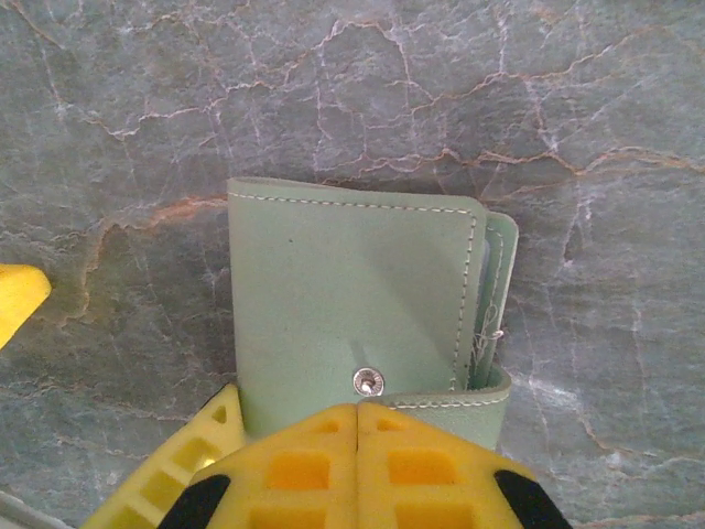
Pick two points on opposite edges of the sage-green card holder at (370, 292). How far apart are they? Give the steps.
Actual span ≈ 7.2 cm
Edges: (234, 306), (500, 318)
Span in pixels = √((500 - 234)² + (318 - 306)²) = 266 px
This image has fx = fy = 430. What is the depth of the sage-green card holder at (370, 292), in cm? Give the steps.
Depth = focal length × actual span / span in pixels = 430 × 7.2 / 266 = 11.6 cm
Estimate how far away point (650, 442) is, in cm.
11.8
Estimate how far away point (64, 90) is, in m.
0.146
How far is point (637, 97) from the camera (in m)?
0.098
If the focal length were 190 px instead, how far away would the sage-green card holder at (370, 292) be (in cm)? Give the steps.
Depth = focal length × actual span / span in pixels = 190 × 7.2 / 266 = 5.1 cm
